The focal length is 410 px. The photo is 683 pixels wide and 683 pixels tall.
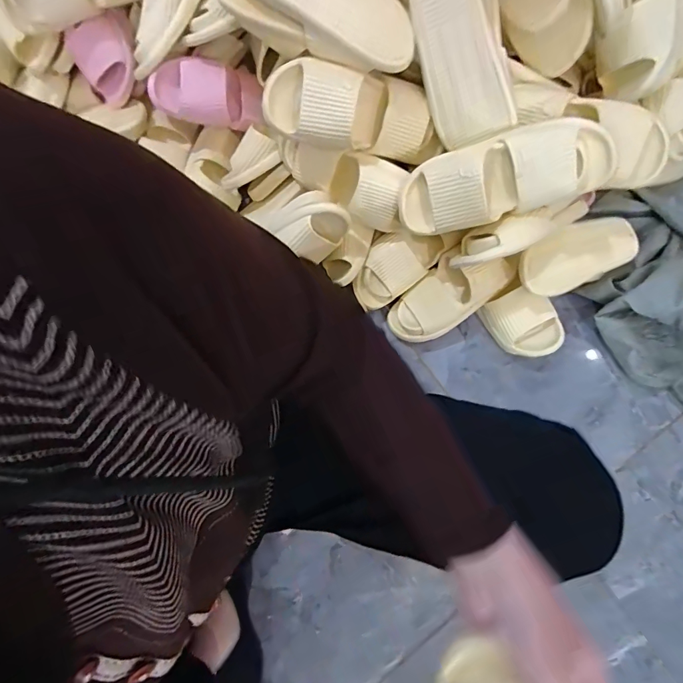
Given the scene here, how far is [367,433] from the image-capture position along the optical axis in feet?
1.134

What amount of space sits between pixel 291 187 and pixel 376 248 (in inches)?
7.86

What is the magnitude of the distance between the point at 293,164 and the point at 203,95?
0.205 m

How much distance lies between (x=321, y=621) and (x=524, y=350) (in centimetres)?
59.1

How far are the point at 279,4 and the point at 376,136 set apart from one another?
203 millimetres

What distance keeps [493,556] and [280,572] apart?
1.821 ft

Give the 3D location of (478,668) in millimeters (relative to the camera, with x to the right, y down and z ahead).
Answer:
(86, 206, 260)

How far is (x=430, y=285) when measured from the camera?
73.7cm

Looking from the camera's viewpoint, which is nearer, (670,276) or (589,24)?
(589,24)

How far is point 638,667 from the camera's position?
0.705 meters

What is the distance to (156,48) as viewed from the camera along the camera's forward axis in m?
0.658

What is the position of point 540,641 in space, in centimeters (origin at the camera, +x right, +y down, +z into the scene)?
(11.8, 17.8, 24.4)

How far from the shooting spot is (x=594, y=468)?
1.373 feet

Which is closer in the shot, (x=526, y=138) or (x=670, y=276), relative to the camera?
(x=526, y=138)

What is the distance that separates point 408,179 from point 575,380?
0.488 m

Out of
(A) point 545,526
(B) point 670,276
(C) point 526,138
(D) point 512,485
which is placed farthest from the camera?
(B) point 670,276

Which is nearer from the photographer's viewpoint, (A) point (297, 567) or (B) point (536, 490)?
(B) point (536, 490)

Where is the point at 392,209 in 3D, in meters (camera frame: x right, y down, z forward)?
(0.079, -0.205, 0.638)

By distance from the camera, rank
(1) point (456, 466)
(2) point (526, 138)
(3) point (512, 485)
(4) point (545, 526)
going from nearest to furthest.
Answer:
(1) point (456, 466) < (4) point (545, 526) < (3) point (512, 485) < (2) point (526, 138)

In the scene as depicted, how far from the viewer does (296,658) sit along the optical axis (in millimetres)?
694

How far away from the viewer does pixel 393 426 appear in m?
0.346

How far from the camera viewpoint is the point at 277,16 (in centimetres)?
54.0

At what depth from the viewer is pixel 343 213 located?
637 millimetres
